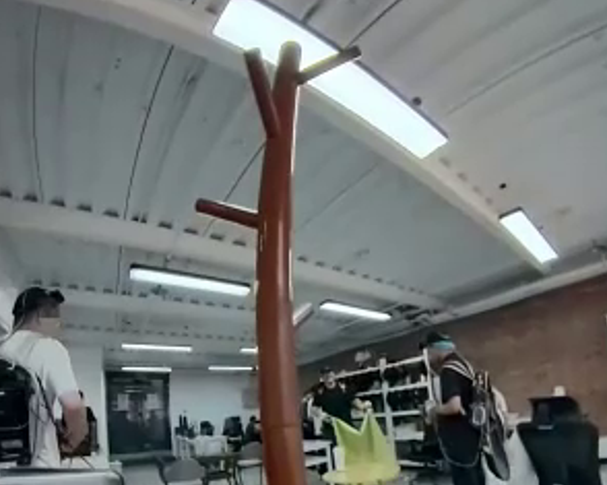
What's the z-distance of the spot at 519,199 from the camera? No need to be exact. Spell it out.
Two hundred fifty centimetres

What's the z-distance of the spot at 480,275 from the camera? No need to be exact. Spell it out.
Three hundred eighty-nine centimetres

What's the z-distance of the spot at 279,254 from the camera? No need to be exact. Spell it out.
Twenty-nine centimetres

What's the z-distance of the spot at 248,273 from the camera? No need to be exact. Spell it out.
Three hundred seventy-two centimetres

What's the z-distance of the spot at 577,320 from the camera? No need to be exact. Spell it out.
Two hundred ninety-six centimetres

What's the z-distance of the spot at 533,149 from the camera? No need to be exact. Spell it out.
One hundred ninety-eight centimetres

distance camera the spot at 424,215
No need to be exact. Spell it out.
Two hundred eighty-four centimetres

Find the distance between the spot at 480,275 and the spot at 248,273. No need to be exact. Spell it out.
Three hundred six centimetres

